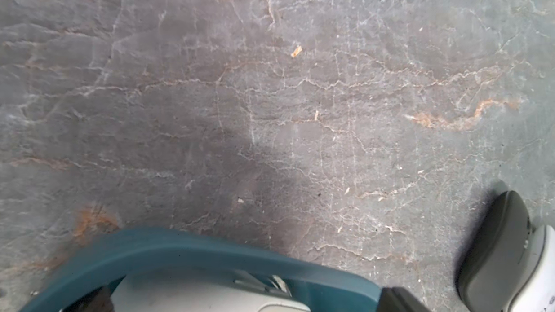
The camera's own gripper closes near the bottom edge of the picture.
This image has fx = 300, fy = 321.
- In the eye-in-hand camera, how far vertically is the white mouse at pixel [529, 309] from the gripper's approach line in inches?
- Down by 6.8 in.
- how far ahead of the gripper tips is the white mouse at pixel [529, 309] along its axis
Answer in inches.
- 4.7 in.
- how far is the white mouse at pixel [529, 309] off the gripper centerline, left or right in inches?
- Right by 10.6 in.
